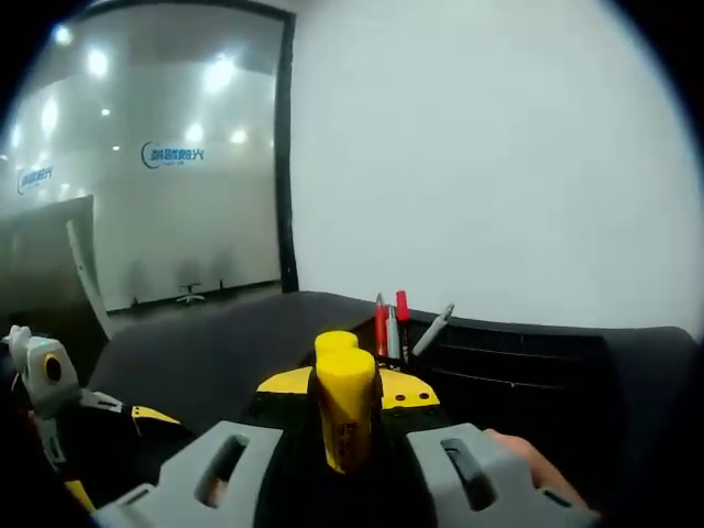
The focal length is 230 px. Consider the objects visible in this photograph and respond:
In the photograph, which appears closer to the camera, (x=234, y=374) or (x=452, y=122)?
(x=234, y=374)

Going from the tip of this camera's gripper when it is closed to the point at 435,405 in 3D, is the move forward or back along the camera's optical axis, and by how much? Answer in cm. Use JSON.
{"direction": "back", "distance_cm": 5.9}

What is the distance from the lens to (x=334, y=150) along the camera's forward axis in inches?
25.97

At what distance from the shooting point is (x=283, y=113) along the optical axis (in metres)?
0.813

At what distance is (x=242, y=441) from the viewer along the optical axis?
48mm

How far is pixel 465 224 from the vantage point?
0.425 metres

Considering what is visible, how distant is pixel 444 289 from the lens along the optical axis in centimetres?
48.0

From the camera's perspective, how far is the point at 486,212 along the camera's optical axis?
389 mm

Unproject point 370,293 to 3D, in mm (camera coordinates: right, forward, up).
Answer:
(56, 644, -84)

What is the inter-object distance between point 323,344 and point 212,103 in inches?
37.71

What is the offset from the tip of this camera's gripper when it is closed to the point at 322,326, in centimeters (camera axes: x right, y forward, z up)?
(-6.9, 35.7, -8.0)

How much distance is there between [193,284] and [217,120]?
1.999ft

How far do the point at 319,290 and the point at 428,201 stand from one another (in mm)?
480

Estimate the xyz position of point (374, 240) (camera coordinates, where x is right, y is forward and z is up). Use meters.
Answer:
(0.064, 0.603, 0.059)

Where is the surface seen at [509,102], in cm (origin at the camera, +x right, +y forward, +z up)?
(31.4, 29.2, 31.5)

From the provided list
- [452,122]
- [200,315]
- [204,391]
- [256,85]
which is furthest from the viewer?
[256,85]

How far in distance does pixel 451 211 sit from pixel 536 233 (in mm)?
185

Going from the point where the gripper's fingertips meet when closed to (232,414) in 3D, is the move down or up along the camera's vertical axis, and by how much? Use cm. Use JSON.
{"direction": "down", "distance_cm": 11.4}

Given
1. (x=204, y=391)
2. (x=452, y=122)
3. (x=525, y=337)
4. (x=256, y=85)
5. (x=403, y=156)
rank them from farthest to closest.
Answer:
(x=256, y=85) > (x=403, y=156) > (x=452, y=122) > (x=204, y=391) > (x=525, y=337)

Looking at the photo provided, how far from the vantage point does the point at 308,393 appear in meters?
0.083

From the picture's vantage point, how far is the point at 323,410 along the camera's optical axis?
0.326 feet

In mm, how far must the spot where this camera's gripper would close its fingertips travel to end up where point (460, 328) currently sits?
99

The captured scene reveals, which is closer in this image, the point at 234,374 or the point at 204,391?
the point at 204,391

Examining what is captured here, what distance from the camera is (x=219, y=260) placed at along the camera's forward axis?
72.3cm

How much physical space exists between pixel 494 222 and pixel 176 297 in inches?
35.80

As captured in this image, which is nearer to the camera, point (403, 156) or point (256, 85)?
point (403, 156)

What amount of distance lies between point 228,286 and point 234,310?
164mm
